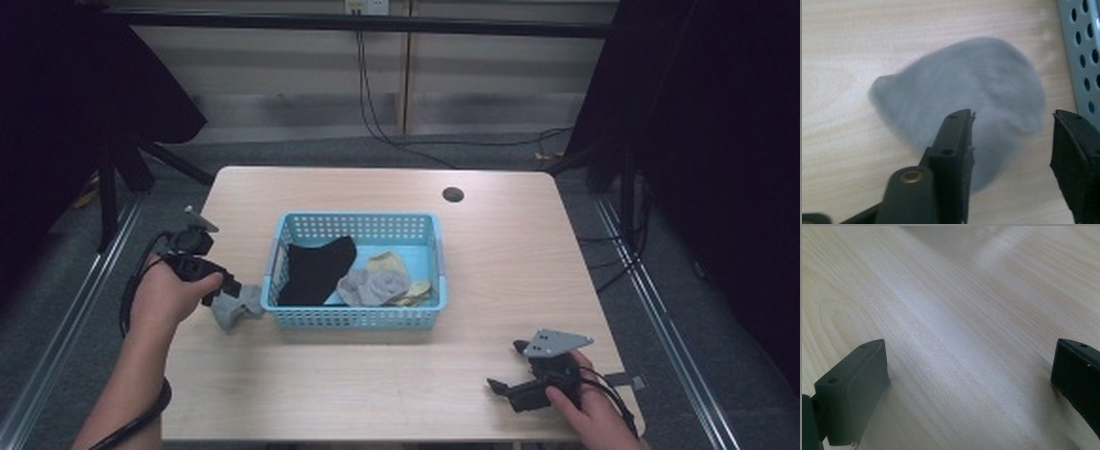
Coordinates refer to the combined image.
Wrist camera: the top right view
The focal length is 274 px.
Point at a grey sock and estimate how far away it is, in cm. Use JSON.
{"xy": [972, 90], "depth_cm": 17.8}
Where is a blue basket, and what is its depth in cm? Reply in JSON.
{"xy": [1098, 58], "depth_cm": 15.7}
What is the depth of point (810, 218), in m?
0.06
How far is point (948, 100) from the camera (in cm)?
17.6
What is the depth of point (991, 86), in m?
0.18
